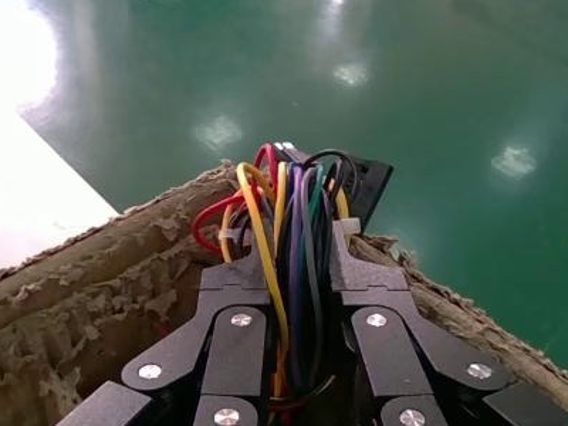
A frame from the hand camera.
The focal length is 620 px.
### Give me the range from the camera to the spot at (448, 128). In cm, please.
It's roughly 204.6 centimetres from the lens.

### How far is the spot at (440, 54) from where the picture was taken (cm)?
Depth: 242.0 centimetres.

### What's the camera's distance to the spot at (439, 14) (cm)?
The spot at (439, 14) sits about 268.2 centimetres away.

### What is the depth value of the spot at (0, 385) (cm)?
16.0 centimetres from the camera.

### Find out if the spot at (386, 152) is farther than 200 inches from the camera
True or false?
false

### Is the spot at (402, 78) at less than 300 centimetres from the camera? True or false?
true

